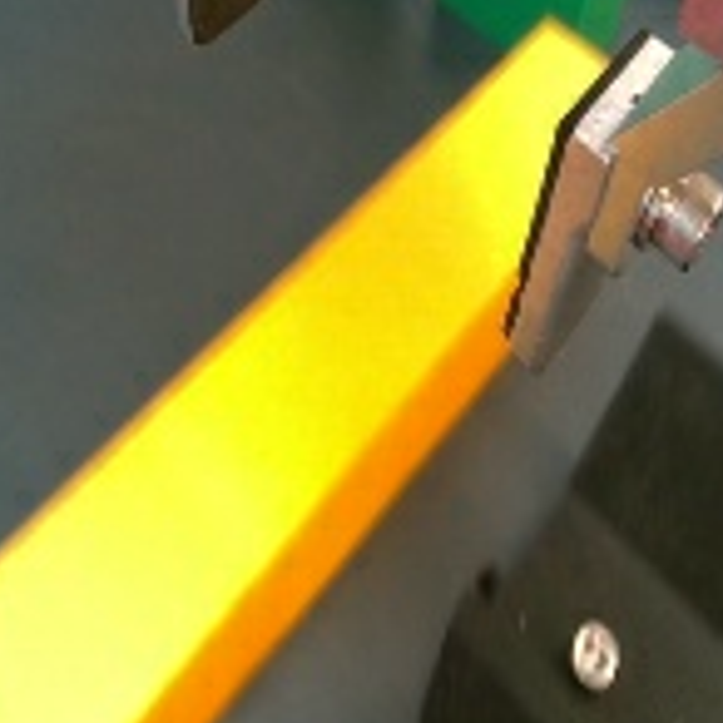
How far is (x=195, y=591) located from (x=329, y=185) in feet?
0.413

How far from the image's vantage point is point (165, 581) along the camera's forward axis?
0.148 m

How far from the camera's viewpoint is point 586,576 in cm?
18.8

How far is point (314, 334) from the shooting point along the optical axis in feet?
0.576

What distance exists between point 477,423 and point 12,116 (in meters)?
0.171

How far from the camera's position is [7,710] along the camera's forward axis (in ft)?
0.447

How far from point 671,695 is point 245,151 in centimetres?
16.8

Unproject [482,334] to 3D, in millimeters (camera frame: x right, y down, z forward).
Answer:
(30, -5, 193)

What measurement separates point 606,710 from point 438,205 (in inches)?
3.74

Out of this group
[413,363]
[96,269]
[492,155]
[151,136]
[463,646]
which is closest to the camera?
[463,646]

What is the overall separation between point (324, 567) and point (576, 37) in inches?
6.28

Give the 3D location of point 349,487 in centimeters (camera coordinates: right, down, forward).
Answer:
(-0.3, 2.0, 16.8)

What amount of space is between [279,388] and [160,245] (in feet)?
0.270

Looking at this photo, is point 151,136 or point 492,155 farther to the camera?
point 151,136

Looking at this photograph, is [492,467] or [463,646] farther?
[492,467]

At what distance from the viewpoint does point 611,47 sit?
285 mm

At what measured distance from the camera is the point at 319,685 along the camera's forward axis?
0.180m

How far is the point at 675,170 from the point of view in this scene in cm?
10.6

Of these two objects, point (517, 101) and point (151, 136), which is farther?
point (151, 136)

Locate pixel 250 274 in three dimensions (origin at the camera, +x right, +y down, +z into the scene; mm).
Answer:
(-33, -19, 229)

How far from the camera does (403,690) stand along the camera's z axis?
0.593 ft

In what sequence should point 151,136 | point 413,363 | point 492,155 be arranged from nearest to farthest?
point 413,363
point 492,155
point 151,136

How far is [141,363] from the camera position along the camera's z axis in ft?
0.698
